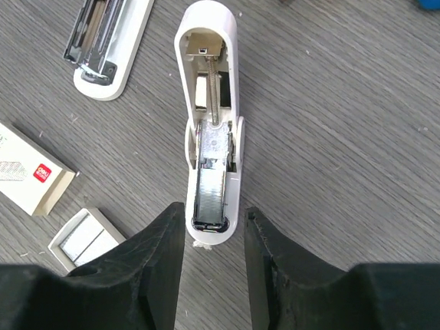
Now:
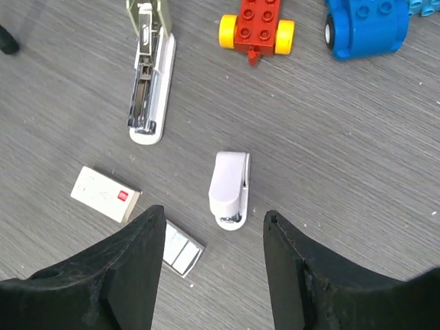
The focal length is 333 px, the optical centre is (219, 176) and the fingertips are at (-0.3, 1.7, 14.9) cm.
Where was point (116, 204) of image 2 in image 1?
[30, 185]
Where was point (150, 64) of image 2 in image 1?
out of view
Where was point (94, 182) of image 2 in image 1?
[3, 144]
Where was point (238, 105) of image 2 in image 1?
[250, 59]
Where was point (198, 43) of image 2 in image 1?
out of view
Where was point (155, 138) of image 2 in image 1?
[112, 91]
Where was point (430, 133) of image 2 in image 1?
out of view
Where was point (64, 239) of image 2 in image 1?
out of view
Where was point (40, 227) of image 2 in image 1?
out of view
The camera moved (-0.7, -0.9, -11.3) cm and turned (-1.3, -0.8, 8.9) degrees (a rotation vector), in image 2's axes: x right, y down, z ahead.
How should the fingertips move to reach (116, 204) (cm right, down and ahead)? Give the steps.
Same point in image 1: (30, 185)
Lens distortion: small
Without the rotation = (30, 185) rotated by (1.3, 0.8, -8.9) degrees = (39, 206)
Disparity in x = 39 - 116 = -77 px
Pixels from centre = 39 - 219 = -180 px
Depth = (focal length * move right - pixels from centre * move ahead) / disparity = (333 * (-0.7) - (-180) * (-11.3)) / (-77) = (-233.1 - 2034) / (-77) = -2267.1 / (-77) = 29.4 cm
Right of the camera = (x - centre x) * depth / focal length = (116 - 219) * 29.4 / 333 = -9.1 cm
Down from the camera = (y - centre y) * depth / focal length = (204 - 176) * 29.4 / 333 = 2.5 cm
Offset = (right, down, depth) - fingertips = (-9.1, 2.5, 29.4) - (-0.3, 1.7, 14.9) = (-8.8, 0.8, 14.5) cm
If I closed now, would that point be between the fingertips? no
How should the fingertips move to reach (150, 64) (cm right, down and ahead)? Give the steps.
Same point in image 1: out of view, so can't triangulate
Estimated depth: about 28.3 cm
Right of the camera = (x - centre x) * depth / focal length = (150 - 219) * 28.3 / 333 = -5.9 cm
Down from the camera = (y - centre y) * depth / focal length = (64 - 176) * 28.3 / 333 = -9.5 cm
Offset = (right, down, depth) - fingertips = (-5.9, -9.5, 28.3) - (-0.3, 1.7, 14.9) = (-5.6, -11.2, 13.4) cm
If I closed now, would that point be between the fingertips? no
